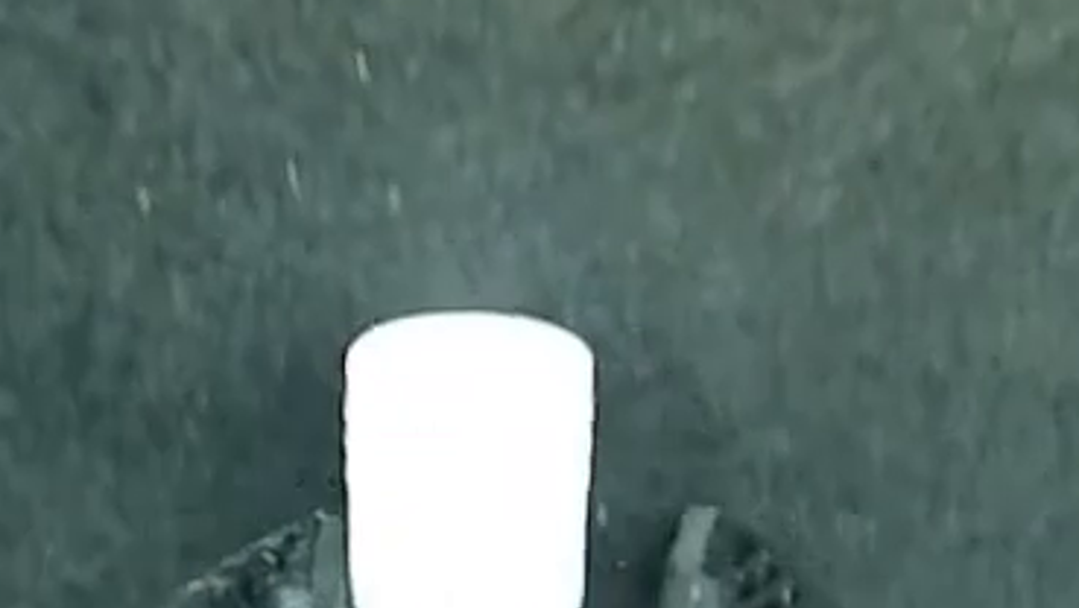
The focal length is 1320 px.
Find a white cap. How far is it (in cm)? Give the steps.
Position in the image: (472, 439)
Endpoints: (346, 485), (589, 485)
Size in pixels = 589 - 346 = 243 px
Physical size ≈ 2.1 cm
Distance = focal length · physical size / size in pixels = 1320 · 2.1 / 243 = 11.4 cm
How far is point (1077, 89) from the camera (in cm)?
11.4
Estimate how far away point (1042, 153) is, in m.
0.116
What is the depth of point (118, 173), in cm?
11.6
